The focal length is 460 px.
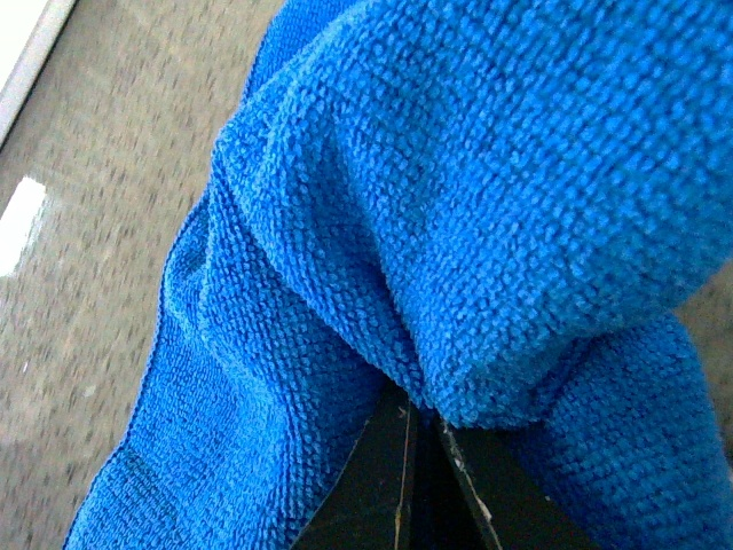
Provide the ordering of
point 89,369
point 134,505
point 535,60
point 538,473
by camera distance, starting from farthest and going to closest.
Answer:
point 89,369 → point 134,505 → point 538,473 → point 535,60

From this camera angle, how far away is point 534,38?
5.8 cm

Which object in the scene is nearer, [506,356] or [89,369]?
[506,356]

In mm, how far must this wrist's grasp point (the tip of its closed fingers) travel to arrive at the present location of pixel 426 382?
23

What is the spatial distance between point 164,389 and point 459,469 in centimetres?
9.0

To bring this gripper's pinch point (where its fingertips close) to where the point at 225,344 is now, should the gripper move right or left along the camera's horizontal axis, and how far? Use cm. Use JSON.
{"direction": "left", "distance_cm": 3.5}

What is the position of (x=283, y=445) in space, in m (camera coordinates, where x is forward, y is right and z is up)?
(0.085, -0.016, -0.031)

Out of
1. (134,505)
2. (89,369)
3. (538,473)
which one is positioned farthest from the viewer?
(89,369)

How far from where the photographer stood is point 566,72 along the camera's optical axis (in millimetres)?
58

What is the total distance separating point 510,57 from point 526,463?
6.7 centimetres

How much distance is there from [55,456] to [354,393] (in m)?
0.131

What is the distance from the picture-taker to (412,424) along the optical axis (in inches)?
3.08

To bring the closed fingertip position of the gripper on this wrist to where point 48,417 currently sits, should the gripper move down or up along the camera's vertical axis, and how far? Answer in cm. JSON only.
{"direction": "down", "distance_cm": 2.7}

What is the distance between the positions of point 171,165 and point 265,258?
0.377 feet

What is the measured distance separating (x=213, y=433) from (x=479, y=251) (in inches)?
3.29

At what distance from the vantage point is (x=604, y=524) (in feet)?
0.247

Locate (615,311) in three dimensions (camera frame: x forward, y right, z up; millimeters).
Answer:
(61, 34, -4)

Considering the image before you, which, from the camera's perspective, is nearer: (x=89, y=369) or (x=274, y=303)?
(x=274, y=303)

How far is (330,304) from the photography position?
0.078 m

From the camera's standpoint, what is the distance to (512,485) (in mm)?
65

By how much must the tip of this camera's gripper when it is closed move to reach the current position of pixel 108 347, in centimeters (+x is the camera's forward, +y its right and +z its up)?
(6.1, -10.0, -0.1)

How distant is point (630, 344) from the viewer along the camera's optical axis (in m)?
0.077

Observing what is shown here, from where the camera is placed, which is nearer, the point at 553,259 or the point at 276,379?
the point at 553,259

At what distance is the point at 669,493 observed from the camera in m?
0.071

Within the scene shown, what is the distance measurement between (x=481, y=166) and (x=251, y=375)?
55 millimetres

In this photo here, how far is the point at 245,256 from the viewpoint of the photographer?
0.278 ft

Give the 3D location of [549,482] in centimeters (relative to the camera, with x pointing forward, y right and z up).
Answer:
(8.0, 3.2, -3.6)
